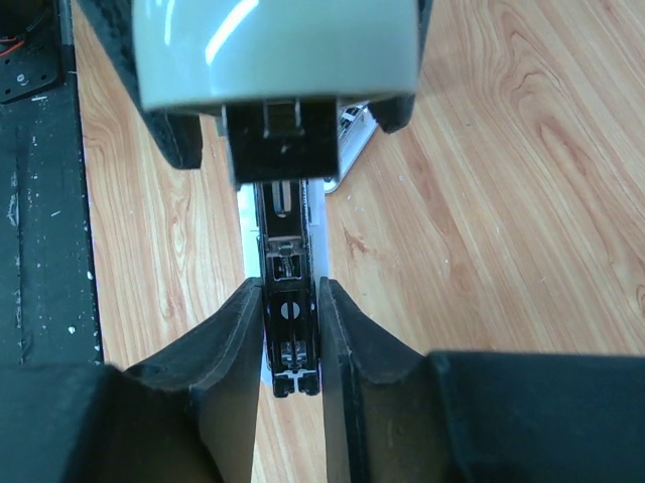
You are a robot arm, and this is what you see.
farther from viewpoint the point at 57,238 vs the point at 317,202: the point at 57,238
the point at 329,165 vs the point at 418,225 closest: the point at 329,165
the point at 341,57 depth: 6.5 cm
the point at 394,321 z distance from camera: 29.1 cm
